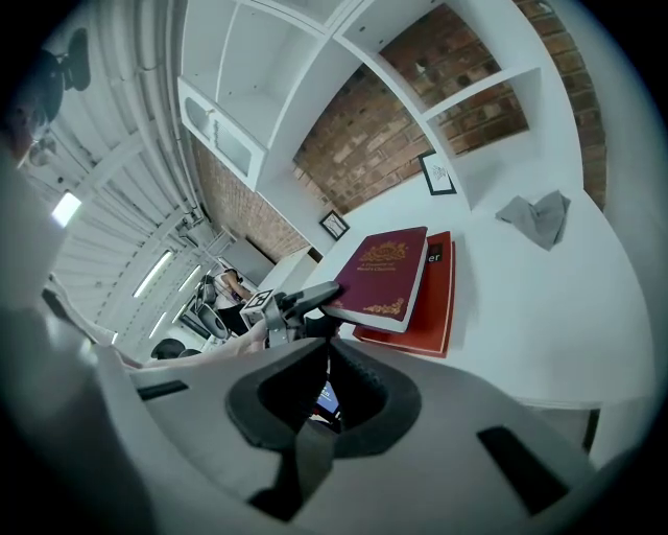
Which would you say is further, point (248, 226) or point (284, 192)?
point (248, 226)

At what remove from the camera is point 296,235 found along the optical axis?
156.9 centimetres

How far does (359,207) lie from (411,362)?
79.4 cm

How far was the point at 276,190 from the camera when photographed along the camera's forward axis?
0.774 metres

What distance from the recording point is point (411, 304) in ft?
0.634

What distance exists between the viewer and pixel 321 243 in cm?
89.0

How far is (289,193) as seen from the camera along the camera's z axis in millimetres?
814

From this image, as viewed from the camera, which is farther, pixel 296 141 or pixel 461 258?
pixel 296 141

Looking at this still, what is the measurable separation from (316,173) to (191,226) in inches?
136.04

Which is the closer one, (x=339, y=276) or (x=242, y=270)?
(x=339, y=276)

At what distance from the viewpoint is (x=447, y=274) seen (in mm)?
237

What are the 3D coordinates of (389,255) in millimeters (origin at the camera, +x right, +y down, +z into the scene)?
(112, -12, 289)

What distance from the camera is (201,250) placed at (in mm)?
3910

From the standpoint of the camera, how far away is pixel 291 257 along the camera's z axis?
1.830 meters

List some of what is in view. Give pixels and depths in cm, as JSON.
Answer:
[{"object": "maroon book", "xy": [388, 275], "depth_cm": 24.8}, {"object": "red book", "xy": [439, 304], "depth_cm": 21.3}]

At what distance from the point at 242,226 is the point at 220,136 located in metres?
1.987

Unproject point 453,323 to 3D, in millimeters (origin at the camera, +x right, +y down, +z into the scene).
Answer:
(195, 97, 204)

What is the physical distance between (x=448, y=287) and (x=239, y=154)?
34.00 inches
